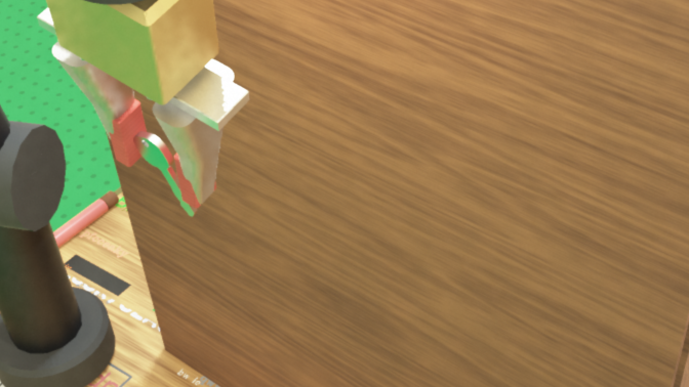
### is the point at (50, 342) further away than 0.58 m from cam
yes

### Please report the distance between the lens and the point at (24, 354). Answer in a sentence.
In this image, the depth of the point at (24, 354) is roughly 0.83 m.

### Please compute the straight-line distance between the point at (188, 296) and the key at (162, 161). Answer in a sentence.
Going straight from the point at (188, 296) to the key at (162, 161) covers 0.32 m.

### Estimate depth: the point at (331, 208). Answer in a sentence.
Along the camera's viewing axis, the point at (331, 208) is 0.59 m out.

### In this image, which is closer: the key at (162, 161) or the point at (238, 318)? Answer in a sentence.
Comparing the key at (162, 161) with the point at (238, 318), the nearer to the camera is the key at (162, 161).

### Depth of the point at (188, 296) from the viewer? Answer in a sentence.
Along the camera's viewing axis, the point at (188, 296) is 0.78 m out.

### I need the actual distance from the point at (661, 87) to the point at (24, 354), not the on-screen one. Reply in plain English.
Straight-line distance, the point at (661, 87) to the point at (24, 354): 0.59 m.

